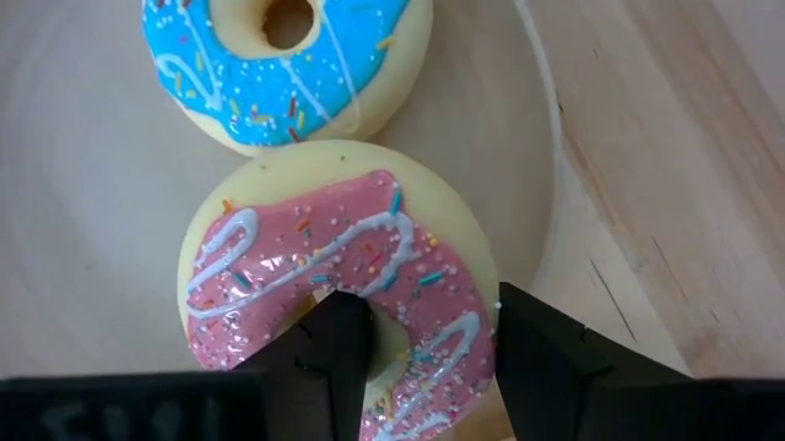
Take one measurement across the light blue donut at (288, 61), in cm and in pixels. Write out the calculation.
True size ≈ 7.2 cm
Edge pixels: (158, 78), (415, 78)
Size in the image = 415 - 158 = 257 px
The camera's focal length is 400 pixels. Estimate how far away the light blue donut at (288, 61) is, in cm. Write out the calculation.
Depth = focal length · true size / size in the image = 400 · 7.2 / 257 = 11.2 cm
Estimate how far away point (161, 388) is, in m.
0.034
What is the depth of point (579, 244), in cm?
14.8
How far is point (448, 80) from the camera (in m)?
0.133
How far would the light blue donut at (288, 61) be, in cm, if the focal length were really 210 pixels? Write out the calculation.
Depth = focal length · true size / size in the image = 210 · 7.2 / 257 = 5.9 cm
